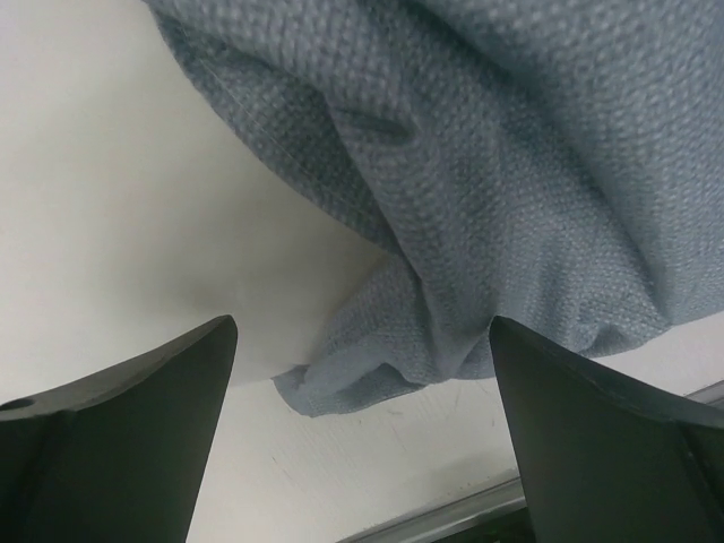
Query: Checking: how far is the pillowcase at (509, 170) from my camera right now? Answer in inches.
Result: Estimated at 4.7 in.
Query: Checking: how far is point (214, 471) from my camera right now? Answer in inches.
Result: Estimated at 15.1 in.
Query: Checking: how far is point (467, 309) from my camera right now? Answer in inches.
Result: Estimated at 5.6 in.
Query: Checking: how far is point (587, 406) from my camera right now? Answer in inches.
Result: Estimated at 3.3 in.
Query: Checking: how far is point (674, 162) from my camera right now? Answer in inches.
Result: Estimated at 3.8 in.
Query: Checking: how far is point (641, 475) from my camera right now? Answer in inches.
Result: Estimated at 2.7 in.
